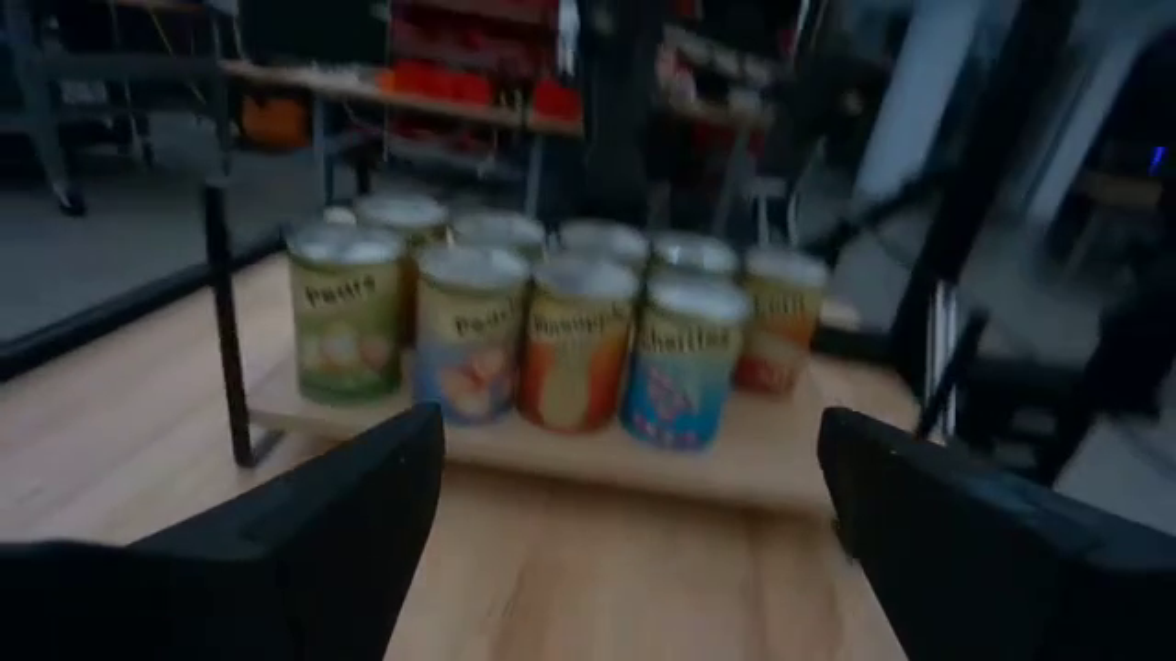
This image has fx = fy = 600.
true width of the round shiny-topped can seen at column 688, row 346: 6 cm
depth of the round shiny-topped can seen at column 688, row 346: 36 cm
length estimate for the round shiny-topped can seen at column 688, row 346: 11 cm
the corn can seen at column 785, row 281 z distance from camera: 43 cm
